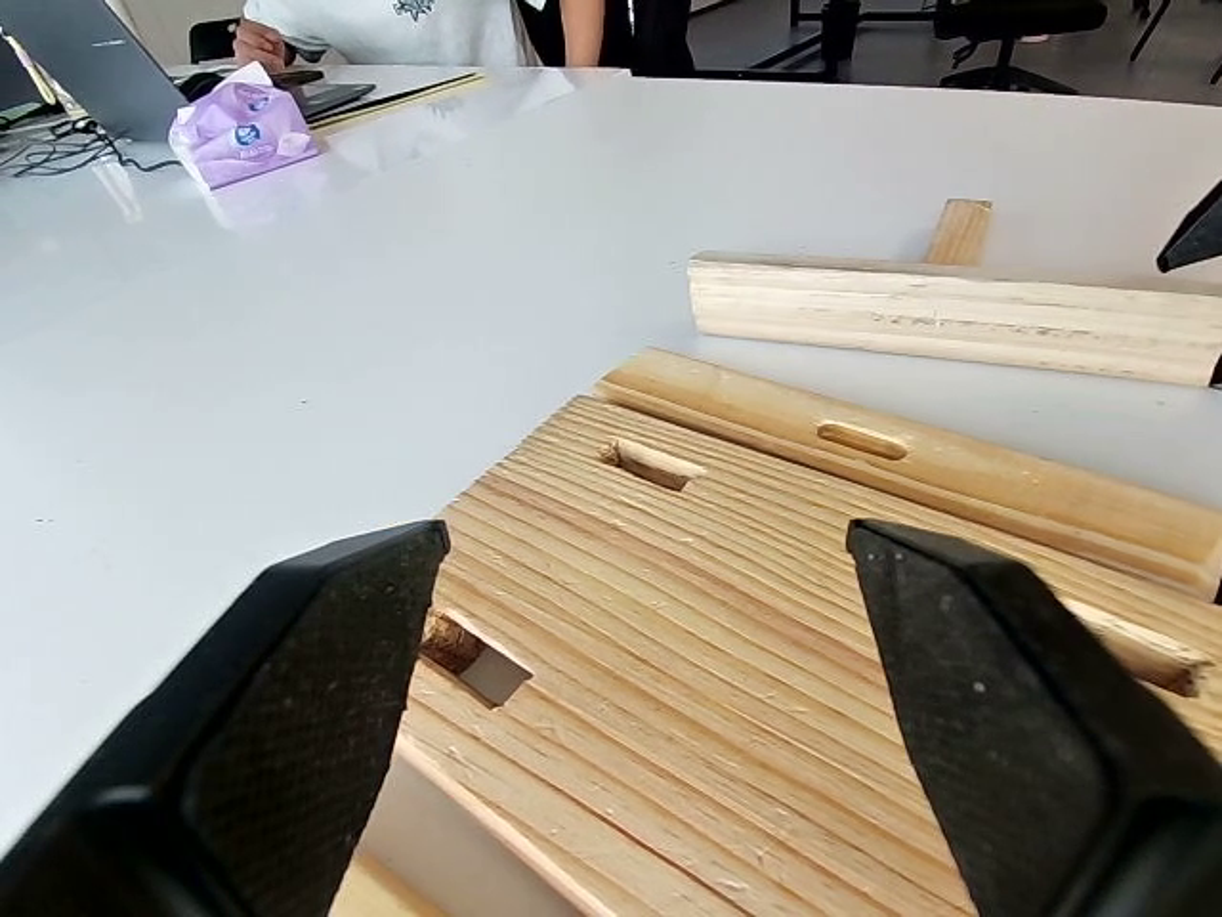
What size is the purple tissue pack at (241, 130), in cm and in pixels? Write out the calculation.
Real size ≈ 12.5 cm
Endpoints: (180, 161), (295, 104)
Size in pixels = √((295 - 180)² + (161 - 104)²) = 128 px
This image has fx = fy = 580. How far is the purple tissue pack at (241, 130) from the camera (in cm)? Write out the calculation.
Depth = focal length × real size / size in pixels = 580 × 12.5 / 128 = 56.6 cm
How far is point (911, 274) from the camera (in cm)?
23.7
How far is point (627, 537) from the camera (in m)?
0.18
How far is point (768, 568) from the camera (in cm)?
16.4
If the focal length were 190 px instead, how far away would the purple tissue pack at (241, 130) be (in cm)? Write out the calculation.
Depth = focal length × real size / size in pixels = 190 × 12.5 / 128 = 18.6 cm
